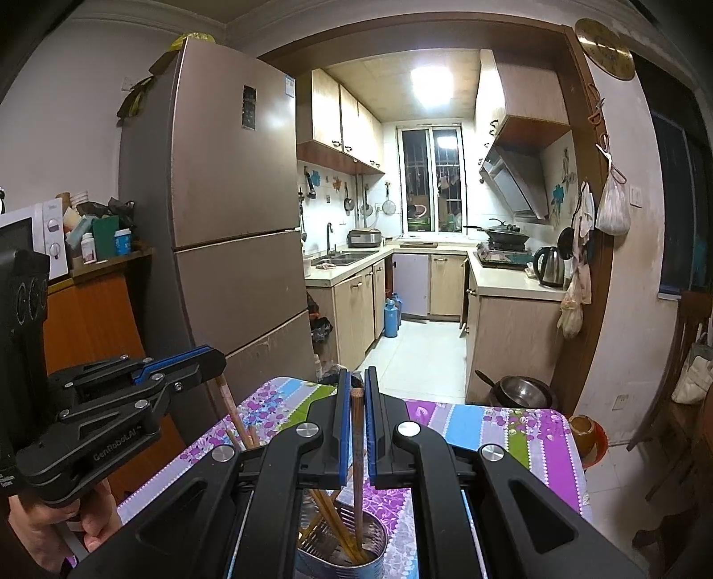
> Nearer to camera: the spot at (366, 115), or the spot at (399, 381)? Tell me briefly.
That's the spot at (399, 381).
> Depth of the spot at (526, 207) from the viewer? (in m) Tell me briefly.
Looks like 1.65 m.
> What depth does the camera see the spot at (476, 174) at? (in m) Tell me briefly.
Somewhere near 2.65 m.
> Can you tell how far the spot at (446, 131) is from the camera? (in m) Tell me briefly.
About 2.65 m.
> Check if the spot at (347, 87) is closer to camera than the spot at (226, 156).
No
